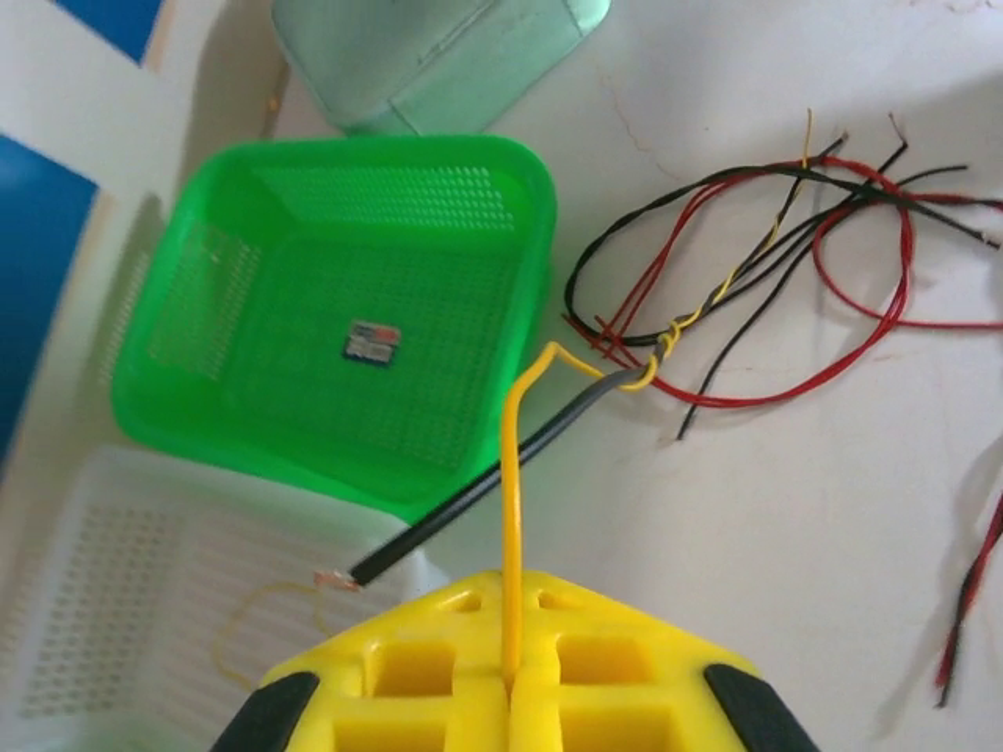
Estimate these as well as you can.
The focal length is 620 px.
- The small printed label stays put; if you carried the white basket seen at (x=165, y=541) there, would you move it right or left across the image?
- Right
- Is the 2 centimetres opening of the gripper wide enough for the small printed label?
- No
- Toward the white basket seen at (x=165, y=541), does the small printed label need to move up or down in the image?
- Down
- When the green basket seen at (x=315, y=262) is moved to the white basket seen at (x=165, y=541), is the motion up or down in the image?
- Down
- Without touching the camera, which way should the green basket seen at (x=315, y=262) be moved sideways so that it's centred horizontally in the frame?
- Right
